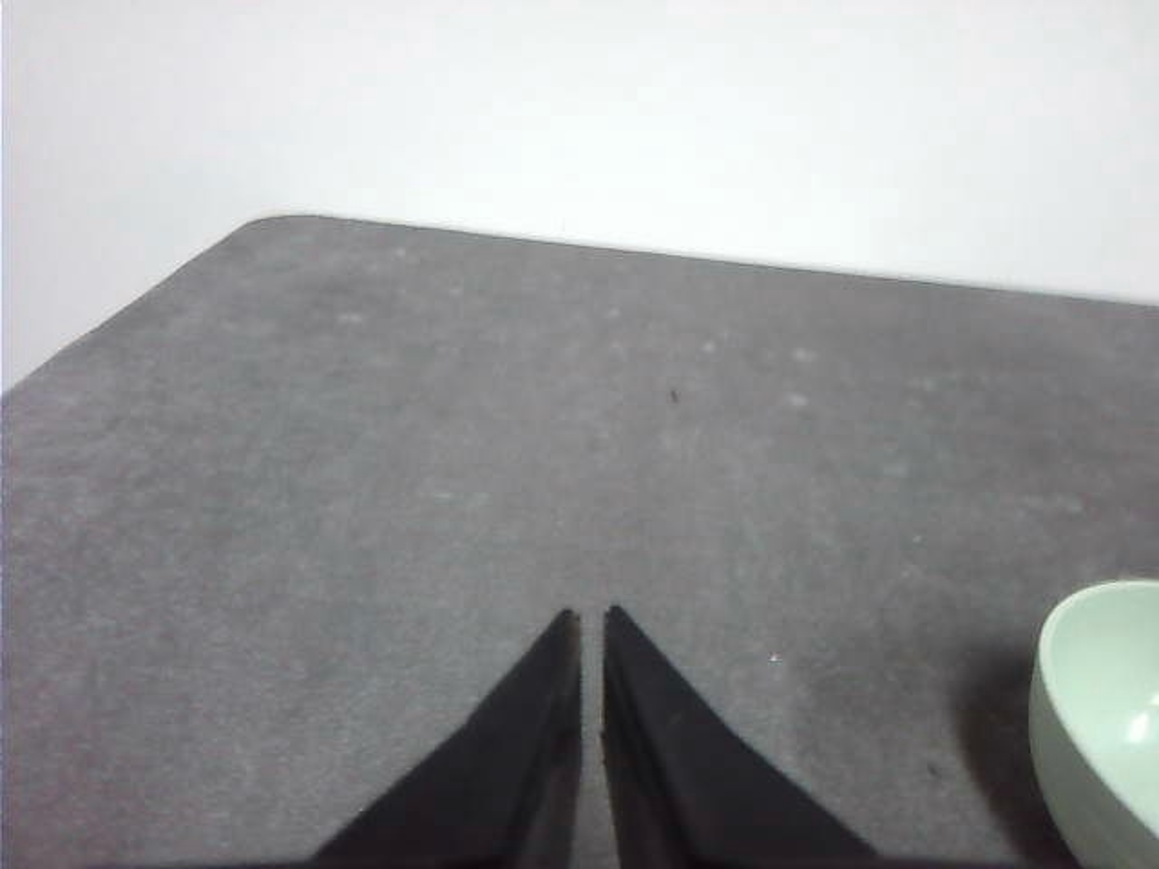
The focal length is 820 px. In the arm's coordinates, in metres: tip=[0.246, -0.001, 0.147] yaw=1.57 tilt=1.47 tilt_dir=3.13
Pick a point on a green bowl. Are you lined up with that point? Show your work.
Green bowl: at (1105, 726)
Spot straight below the gripper: below the image
Error right in the image ≈ 0.187 m
Error up in the image ≈ 0.112 m
Image right, in the arm's axes = (cos(yaw), sin(yaw)) = (cos(1.57), sin(1.57)) = (0.001, 1.000)
Image up, in the arm's axes = (-sin(yaw), cos(yaw)) = (-1.000, 0.001)
Move = error right · image right + error up · image up = 0.187 · (0.001, 1.000) + 0.112 · (-1.000, 0.001) = (-0.112, 0.187) m
Goal = tip + move = (0.246, -0.001) + (-0.112, 0.187) = (0.134, 0.186) m
Distance to move = √((-0.112)² + 0.187²) = 0.218 m
Lined up (within 0.02 m)? 0.218 ≥ 0.02, so no
